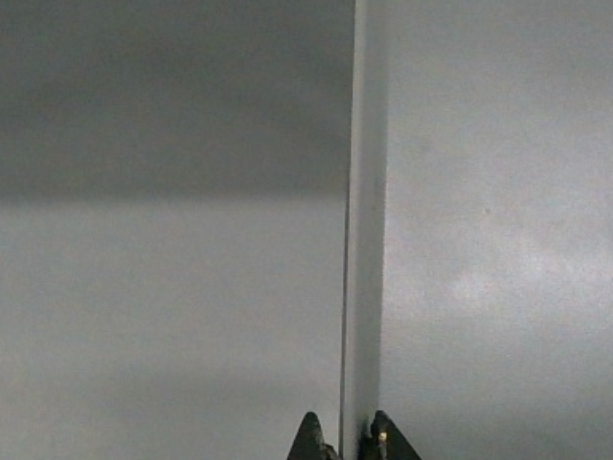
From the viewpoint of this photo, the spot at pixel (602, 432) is 10.8 cm away.
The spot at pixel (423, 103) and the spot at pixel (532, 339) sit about 4.7 cm from each other.
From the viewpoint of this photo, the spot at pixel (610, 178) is 11.8 cm away.
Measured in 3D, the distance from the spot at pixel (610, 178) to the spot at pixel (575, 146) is 0.8 cm.
